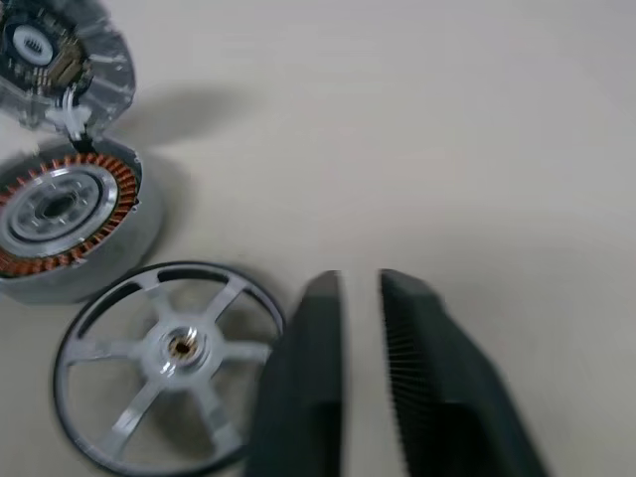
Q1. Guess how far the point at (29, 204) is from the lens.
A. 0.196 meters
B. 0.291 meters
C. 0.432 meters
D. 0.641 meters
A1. A

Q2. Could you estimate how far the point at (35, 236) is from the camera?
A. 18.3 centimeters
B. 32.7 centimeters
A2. A

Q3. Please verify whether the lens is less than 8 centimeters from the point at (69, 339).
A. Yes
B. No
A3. B

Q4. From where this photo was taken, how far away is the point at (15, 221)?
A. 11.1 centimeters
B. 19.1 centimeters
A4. B

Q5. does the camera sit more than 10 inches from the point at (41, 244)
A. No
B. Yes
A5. A

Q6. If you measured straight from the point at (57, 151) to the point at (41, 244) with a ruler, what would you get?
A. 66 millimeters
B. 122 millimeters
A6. A

